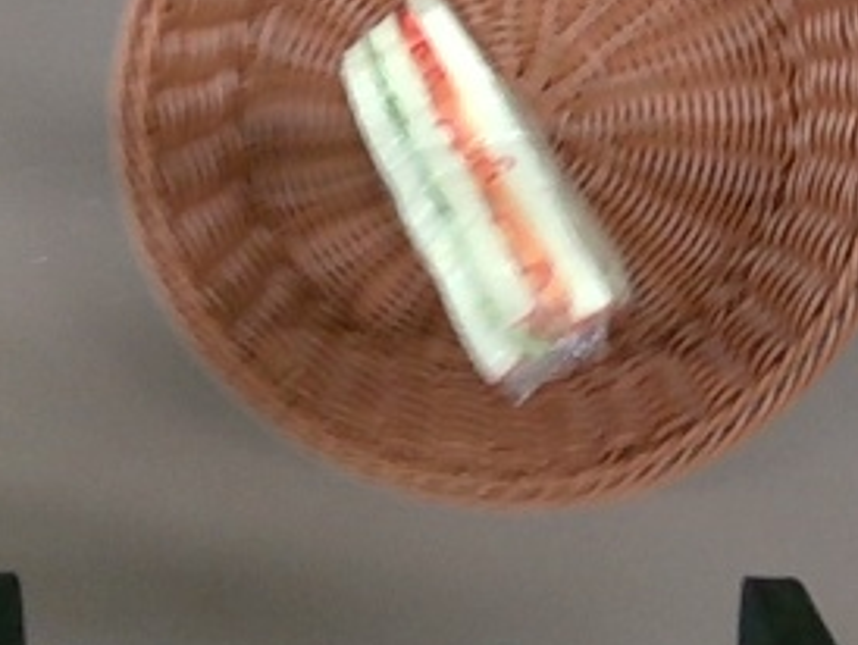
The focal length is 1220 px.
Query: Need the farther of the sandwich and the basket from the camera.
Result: Farther: the basket
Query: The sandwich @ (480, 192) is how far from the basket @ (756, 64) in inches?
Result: Estimated: 5.5 in.
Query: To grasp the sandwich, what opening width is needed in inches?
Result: I'd say 2.1 in.
